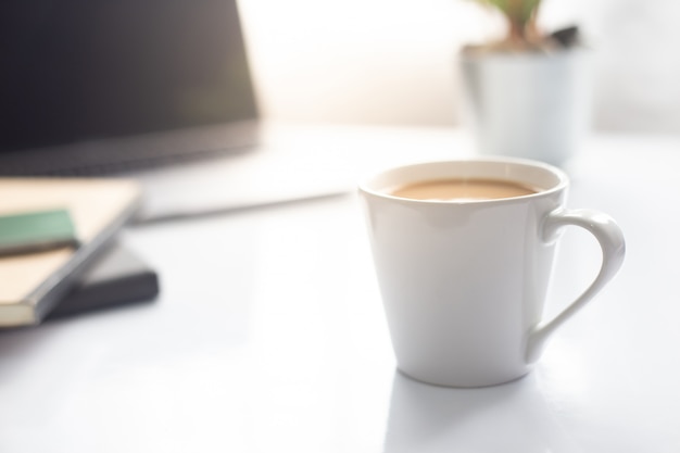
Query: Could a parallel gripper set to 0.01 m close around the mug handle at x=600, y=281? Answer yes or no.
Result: No.
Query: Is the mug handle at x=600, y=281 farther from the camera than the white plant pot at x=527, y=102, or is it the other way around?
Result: The white plant pot.
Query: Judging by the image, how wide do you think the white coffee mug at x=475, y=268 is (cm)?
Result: About 10.3 cm.
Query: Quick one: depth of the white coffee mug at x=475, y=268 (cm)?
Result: About 50.9 cm.
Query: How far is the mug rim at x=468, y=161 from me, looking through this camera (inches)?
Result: About 22.8 in.
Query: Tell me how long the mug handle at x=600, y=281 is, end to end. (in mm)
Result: About 69 mm.
